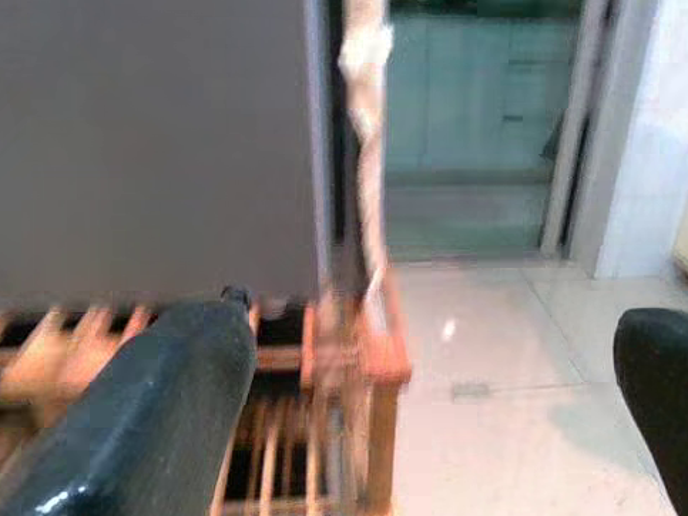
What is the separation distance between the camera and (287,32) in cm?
34.9

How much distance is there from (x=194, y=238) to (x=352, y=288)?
121mm

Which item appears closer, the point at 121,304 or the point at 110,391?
the point at 110,391

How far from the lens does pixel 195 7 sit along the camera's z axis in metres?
0.339

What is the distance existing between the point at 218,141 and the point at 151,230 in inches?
3.20

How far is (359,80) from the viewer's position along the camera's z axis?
0.371 m

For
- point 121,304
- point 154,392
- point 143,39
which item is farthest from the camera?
point 121,304

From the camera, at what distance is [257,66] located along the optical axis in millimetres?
356

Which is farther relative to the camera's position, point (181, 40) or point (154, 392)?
point (181, 40)

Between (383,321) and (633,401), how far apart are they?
1.196 ft

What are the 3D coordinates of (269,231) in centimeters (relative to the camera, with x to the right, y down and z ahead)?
(-5.1, -1.8, 41.2)

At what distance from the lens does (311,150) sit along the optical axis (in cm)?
38.5

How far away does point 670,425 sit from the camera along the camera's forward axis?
0.265 feet

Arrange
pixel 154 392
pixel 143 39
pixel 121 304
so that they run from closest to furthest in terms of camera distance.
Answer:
pixel 154 392
pixel 143 39
pixel 121 304

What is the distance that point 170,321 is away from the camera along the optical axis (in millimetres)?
86

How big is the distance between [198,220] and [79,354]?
4.88 inches

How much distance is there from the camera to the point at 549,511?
0.972 m

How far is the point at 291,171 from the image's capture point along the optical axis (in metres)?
0.391

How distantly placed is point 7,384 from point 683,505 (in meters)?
0.401

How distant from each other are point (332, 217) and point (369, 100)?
0.278 ft

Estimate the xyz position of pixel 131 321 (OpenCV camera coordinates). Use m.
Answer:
(-0.154, 0.047, 0.435)

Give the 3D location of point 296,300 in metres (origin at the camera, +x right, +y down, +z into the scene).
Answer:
(-0.035, 0.032, 0.443)
